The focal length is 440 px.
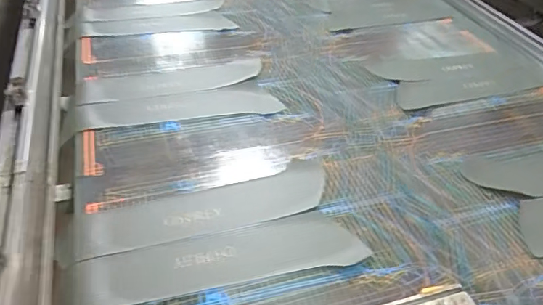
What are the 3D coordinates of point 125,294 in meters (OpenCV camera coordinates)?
(-0.201, 0.195, 0.600)

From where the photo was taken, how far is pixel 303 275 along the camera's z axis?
64.0 centimetres

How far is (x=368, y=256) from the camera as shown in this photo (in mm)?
665

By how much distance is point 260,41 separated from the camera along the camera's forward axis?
1.194 metres

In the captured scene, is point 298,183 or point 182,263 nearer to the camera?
point 182,263

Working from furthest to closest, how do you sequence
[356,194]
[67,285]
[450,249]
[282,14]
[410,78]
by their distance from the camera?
[282,14] > [410,78] > [356,194] > [450,249] > [67,285]

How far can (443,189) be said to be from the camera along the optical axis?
2.614ft

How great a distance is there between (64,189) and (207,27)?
62.9 centimetres

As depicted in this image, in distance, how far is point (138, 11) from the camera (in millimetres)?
1276

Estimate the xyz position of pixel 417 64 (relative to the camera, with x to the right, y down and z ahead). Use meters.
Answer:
(0.381, -0.229, 1.145)

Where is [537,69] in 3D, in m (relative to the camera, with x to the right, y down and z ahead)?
(0.699, -0.218, 1.148)

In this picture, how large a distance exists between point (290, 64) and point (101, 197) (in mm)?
587

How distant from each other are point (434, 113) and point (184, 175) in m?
0.571

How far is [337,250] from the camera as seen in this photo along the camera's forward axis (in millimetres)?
670

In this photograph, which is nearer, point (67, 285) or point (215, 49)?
point (67, 285)

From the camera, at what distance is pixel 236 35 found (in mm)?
1206

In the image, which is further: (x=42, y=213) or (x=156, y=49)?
(x=156, y=49)

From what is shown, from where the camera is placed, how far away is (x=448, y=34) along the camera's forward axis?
1.310 metres

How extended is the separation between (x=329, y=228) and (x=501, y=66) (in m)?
0.770

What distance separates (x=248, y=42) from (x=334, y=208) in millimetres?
618

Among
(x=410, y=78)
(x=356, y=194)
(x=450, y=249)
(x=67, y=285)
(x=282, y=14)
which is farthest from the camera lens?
(x=282, y=14)

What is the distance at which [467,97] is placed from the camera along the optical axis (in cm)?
103.4

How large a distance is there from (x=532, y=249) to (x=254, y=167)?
47.6 centimetres
